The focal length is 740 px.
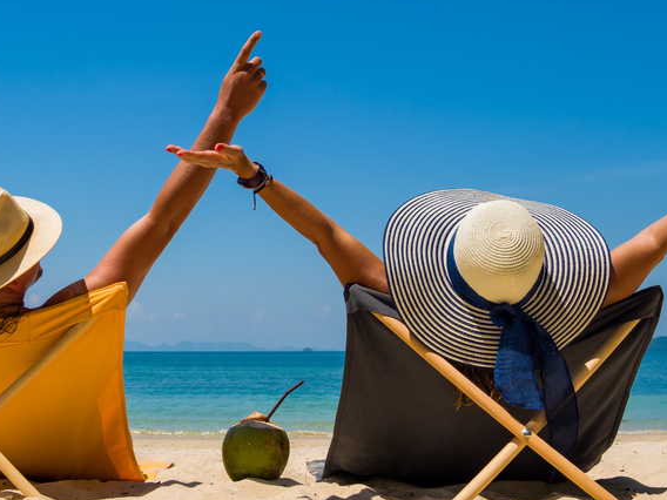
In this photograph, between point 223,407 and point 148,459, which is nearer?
point 148,459

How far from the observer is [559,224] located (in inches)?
136

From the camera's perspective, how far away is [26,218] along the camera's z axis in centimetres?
320

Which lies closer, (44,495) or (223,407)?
(44,495)

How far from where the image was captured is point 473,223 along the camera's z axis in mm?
3169

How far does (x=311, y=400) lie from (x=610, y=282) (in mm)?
12326

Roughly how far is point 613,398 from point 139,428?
293 inches

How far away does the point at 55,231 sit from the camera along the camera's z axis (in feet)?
10.7

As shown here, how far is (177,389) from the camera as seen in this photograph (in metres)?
22.3

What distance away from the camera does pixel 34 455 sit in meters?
3.45

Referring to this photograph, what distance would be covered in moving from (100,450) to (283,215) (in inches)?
58.0

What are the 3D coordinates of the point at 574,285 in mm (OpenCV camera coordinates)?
(1018, 149, 3303)

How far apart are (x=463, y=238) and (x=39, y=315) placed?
184 cm

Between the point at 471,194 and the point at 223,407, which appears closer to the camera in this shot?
the point at 471,194

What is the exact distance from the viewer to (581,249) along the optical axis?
335cm

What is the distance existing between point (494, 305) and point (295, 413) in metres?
9.17

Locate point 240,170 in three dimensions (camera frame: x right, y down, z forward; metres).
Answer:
(-0.40, -0.34, 3.14)

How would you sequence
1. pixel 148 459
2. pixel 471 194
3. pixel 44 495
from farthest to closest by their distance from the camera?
pixel 148 459
pixel 471 194
pixel 44 495

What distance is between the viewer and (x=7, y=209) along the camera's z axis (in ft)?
10.2

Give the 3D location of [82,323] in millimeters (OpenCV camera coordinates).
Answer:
(-1085, 319, 3130)

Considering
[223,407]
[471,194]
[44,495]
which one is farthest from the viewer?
[223,407]

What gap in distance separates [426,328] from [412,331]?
0.06m

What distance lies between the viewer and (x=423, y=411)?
139 inches
